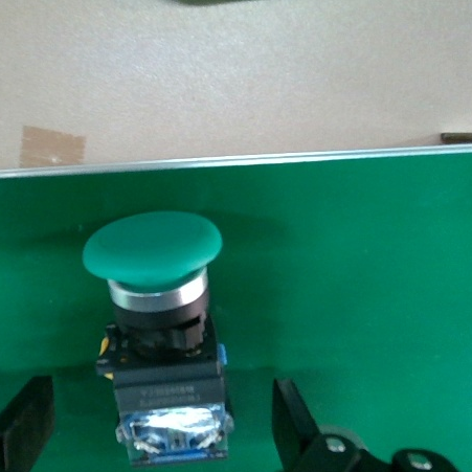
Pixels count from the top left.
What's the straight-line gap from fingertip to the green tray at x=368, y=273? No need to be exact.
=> Looks like 0.09m.
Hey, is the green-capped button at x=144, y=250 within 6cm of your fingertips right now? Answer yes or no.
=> no
